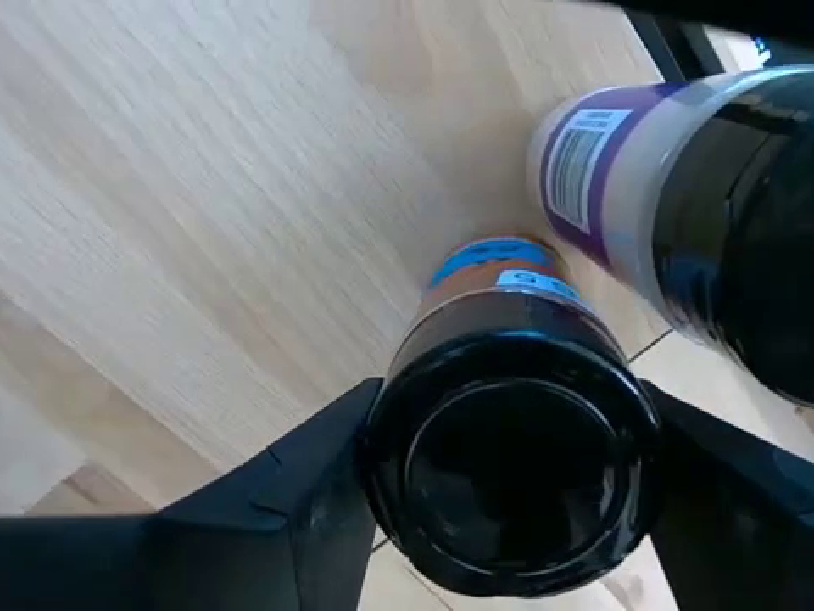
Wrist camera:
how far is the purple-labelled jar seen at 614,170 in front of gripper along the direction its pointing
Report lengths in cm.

0.7 cm

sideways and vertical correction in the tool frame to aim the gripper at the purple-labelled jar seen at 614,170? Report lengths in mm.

20 mm right, 44 mm up

